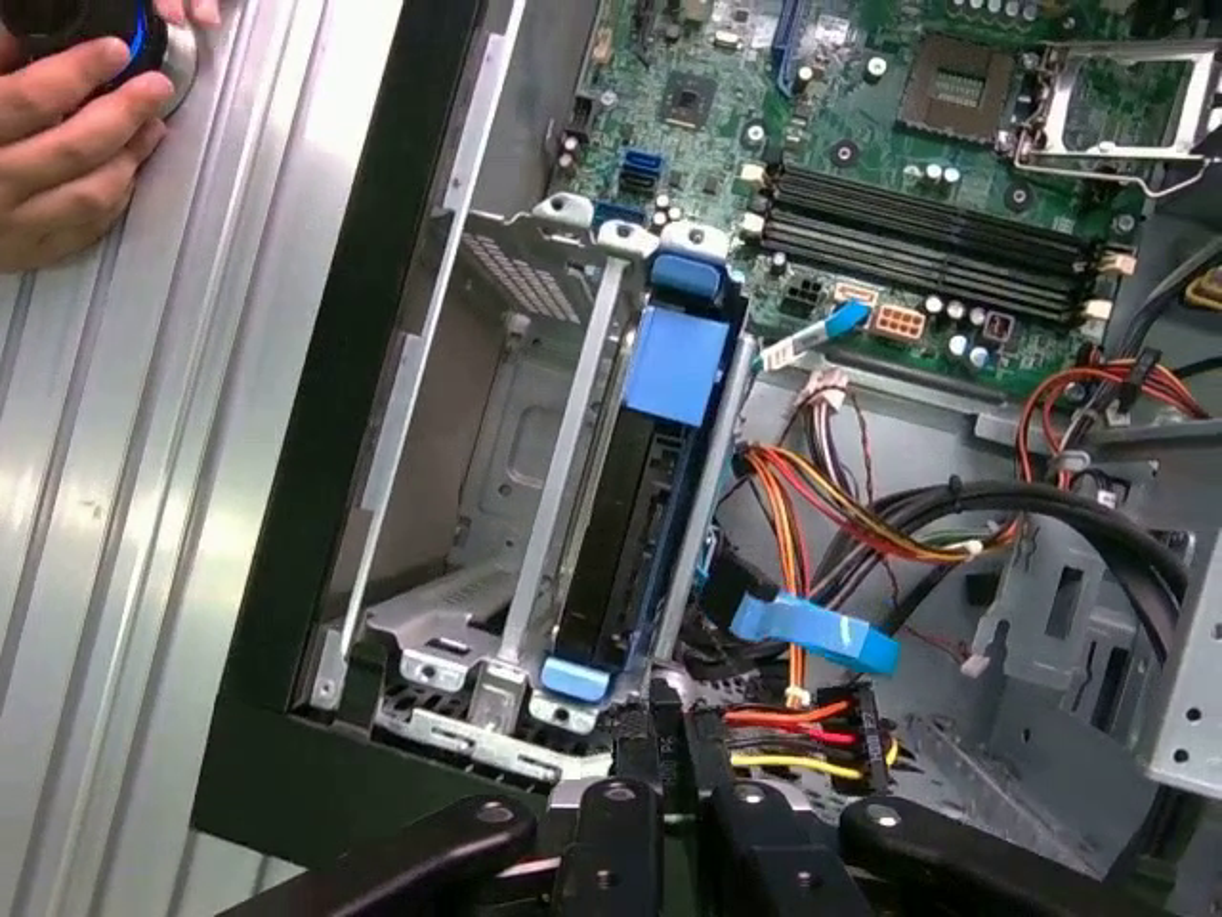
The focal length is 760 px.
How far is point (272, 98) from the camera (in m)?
0.363
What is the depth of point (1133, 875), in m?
0.168
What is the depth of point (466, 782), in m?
0.176
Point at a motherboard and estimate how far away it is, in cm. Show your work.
Location: (829, 132)
Edge pixels: (566, 130), (1140, 208)
Size in pixels = sqrt((1140 - 566)^2 + (208 - 130)^2) = 579 px
Physical size ≈ 24.0 cm
Depth = focal length * physical size / size in pixels = 760 * 24.0 / 579 = 31.5 cm
